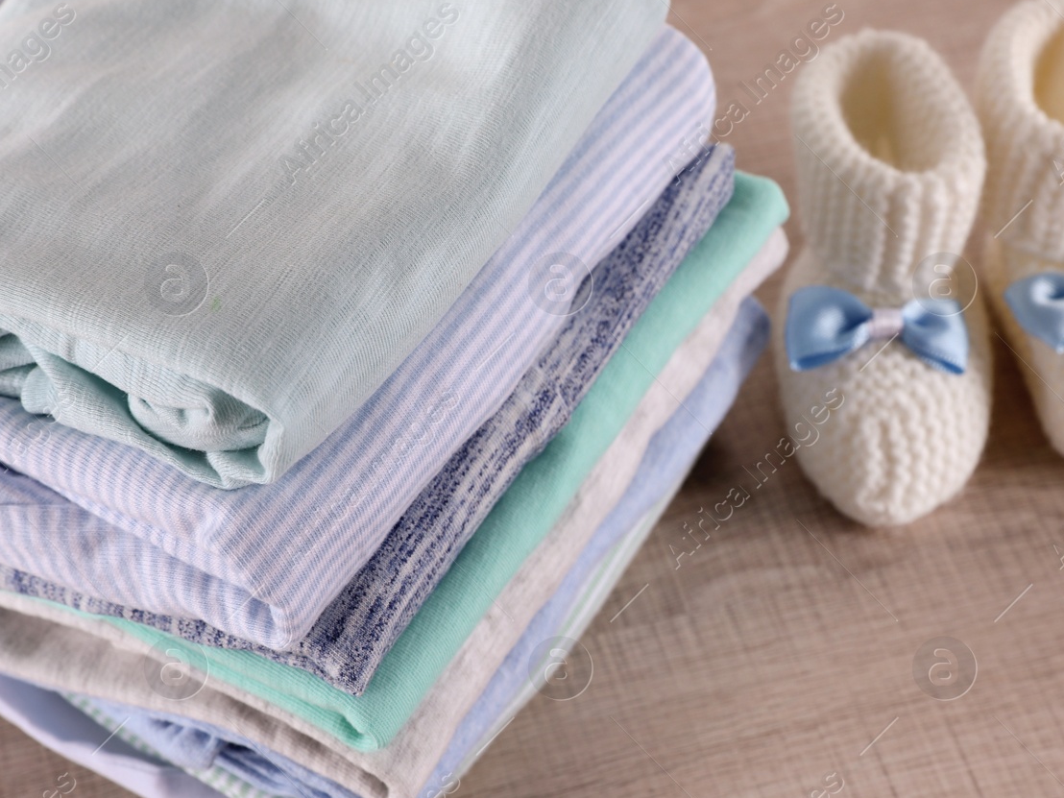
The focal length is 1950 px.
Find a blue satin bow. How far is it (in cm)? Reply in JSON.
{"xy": [862, 325], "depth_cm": 39.1}
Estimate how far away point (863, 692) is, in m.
0.382
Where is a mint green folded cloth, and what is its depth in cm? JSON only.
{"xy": [515, 505], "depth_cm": 34.0}
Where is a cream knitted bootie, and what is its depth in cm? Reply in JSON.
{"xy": [885, 279], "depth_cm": 39.4}
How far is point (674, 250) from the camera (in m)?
0.360
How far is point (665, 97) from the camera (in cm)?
34.4
